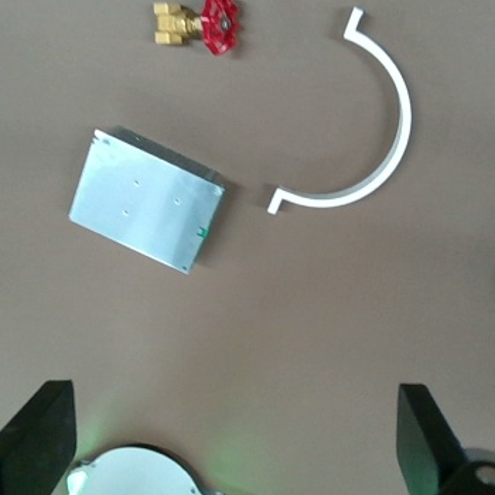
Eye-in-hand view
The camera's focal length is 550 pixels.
If the white curved clamp and the red-handled brass valve traded places, would the white curved clamp then be on the right or left of the red-handled brass valve in the photo? Answer: Left
If this photo were flipped upside down, would the white curved clamp appear below the red-handled brass valve? Answer: No
If this photo were rotated 90 degrees counterclockwise, would the white curved clamp end up nearer the bottom or top? Answer: Top
If detections are sorted by top-left-origin y in ascending order, which comes first, the red-handled brass valve or the white curved clamp? Answer: The red-handled brass valve
